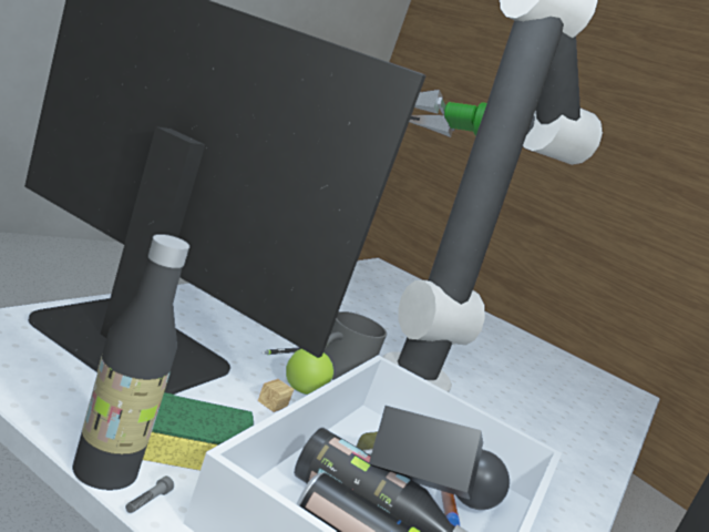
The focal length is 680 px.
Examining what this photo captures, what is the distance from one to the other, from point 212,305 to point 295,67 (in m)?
0.48

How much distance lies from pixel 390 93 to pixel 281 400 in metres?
0.39

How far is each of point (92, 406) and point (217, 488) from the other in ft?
0.43

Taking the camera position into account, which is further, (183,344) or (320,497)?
(183,344)

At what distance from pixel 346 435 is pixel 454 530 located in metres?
0.22

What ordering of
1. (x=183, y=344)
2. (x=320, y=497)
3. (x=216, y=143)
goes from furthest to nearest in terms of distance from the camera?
(x=183, y=344) → (x=216, y=143) → (x=320, y=497)

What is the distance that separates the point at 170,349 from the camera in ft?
1.90

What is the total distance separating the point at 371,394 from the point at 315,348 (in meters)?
0.22

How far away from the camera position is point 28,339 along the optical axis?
0.79 meters

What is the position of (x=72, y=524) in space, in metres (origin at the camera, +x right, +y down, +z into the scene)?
(-0.626, 0.574, 1.486)

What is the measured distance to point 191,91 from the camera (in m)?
0.78

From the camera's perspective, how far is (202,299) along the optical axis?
1.08 m

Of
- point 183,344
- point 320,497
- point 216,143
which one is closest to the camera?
point 320,497

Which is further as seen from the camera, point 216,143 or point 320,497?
point 216,143

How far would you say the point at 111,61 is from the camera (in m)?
0.83

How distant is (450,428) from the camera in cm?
65.7

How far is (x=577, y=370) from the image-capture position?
143.1cm

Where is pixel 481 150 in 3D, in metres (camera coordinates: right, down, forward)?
(0.175, -0.160, 0.938)

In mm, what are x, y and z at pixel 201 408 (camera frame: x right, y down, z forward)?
(-161, 149, 705)

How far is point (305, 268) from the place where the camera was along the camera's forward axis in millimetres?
725

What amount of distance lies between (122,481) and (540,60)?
721mm

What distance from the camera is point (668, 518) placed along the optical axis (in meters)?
2.54
